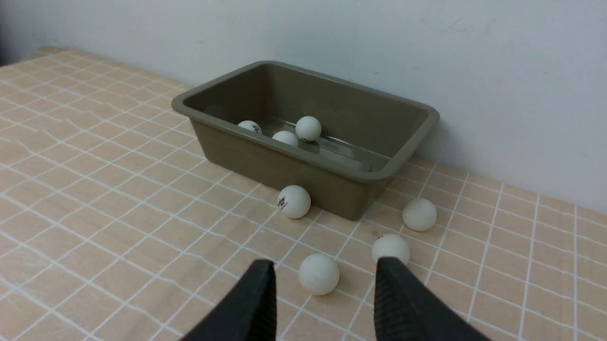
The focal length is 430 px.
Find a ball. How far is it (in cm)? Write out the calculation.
Position in the image: (319, 270)
Endpoints: (309, 292), (328, 255)
Size in pixels = √((328 - 309)² + (292 - 255)²) = 42 px
Physical size ≈ 3.9 cm
Distance from the camera = focal length · physical size / size in pixels = 430 · 3.9 / 42 = 39.9 cm
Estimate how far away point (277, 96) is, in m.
0.71
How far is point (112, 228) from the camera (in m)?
0.48
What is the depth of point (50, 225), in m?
0.48
